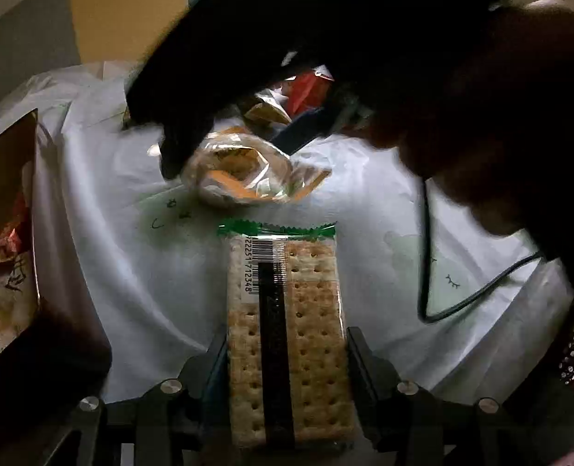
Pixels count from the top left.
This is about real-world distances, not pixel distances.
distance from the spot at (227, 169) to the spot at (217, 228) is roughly 3.5 centimeters
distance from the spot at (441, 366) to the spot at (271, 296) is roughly 9.2 centimeters
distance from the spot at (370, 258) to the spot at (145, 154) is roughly 18.9 centimeters
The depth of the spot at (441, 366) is 11.6 centimeters.
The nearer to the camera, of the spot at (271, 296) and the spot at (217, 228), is the spot at (271, 296).
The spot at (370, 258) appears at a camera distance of 15.5 centimeters.
